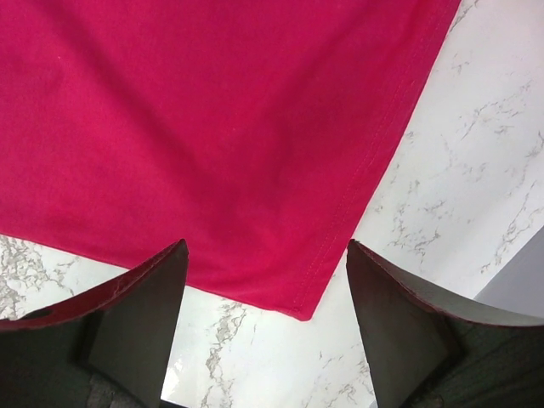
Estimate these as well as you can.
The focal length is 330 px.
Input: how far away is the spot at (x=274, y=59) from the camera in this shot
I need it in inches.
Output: roughly 7.9 in
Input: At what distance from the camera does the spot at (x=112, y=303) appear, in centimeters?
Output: roughly 8.2 cm
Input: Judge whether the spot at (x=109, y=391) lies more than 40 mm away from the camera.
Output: yes
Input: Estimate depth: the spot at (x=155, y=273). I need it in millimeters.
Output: roughly 108 mm
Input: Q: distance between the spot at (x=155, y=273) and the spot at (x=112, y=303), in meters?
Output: roughly 0.026 m
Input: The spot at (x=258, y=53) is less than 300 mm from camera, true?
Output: yes
